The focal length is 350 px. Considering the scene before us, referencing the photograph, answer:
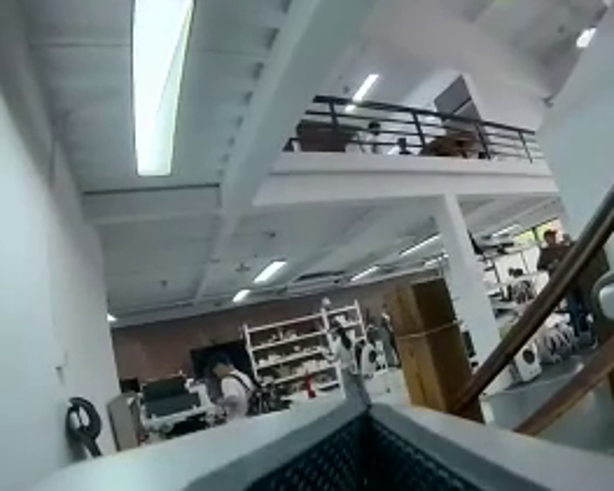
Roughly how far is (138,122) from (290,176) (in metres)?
1.84

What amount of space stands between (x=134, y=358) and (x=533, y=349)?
19.887ft

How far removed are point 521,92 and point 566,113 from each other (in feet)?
18.69

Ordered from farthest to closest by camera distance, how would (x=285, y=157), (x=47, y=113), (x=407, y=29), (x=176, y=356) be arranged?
(x=176, y=356), (x=407, y=29), (x=285, y=157), (x=47, y=113)

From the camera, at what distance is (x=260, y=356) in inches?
241.20

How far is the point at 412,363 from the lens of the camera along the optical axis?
1027 mm

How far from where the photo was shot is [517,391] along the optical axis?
3092 mm

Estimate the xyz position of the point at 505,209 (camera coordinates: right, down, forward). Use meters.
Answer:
(3.099, -0.567, 4.957)

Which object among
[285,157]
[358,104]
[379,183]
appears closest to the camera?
[285,157]

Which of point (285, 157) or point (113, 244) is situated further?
point (113, 244)

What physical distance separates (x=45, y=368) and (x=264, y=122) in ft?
5.17

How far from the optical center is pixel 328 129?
3.88 metres

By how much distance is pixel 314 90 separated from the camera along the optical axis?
168.7cm

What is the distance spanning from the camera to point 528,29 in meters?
5.36

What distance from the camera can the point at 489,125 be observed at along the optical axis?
507.4 cm

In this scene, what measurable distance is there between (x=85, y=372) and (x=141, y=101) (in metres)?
1.64

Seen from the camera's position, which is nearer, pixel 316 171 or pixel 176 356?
pixel 316 171

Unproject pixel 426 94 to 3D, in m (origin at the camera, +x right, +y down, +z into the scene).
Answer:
(2.222, -2.905, 6.135)

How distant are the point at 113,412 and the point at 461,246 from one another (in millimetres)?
3659

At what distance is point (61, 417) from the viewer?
1332mm

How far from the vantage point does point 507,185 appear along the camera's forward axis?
14.493 ft

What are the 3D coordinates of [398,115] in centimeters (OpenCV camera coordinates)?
(123.3, -181.2, 458.6)

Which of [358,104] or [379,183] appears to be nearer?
[379,183]
